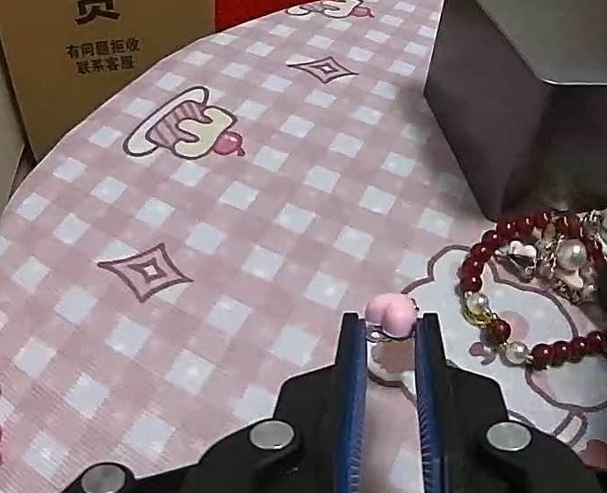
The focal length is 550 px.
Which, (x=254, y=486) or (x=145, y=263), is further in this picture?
(x=145, y=263)

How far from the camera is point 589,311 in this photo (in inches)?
7.15

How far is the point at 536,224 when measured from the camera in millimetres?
202

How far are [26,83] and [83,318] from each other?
104.0 centimetres

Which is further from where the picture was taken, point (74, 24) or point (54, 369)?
point (74, 24)

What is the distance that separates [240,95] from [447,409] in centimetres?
20.2

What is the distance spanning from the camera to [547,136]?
0.17 metres

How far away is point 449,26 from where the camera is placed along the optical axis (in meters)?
0.22

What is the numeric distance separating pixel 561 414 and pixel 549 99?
0.10m

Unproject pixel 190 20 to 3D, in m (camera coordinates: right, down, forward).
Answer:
(-0.231, -0.430, 0.992)

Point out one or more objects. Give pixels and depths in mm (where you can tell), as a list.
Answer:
- pink checked tablecloth (174, 216): 205 mm
- tin (592, 91): 162 mm
- bracelet (481, 260)
- pink bead charm (389, 315): 140 mm

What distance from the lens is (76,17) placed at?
0.93 meters

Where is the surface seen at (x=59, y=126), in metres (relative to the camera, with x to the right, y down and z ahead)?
(-0.543, -0.247, 1.106)

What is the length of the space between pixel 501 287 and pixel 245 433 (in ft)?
0.44

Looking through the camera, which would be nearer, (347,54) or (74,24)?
(347,54)

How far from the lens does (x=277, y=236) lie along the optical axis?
0.660 ft

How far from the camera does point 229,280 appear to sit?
188 mm

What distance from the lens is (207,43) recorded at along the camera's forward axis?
284 mm
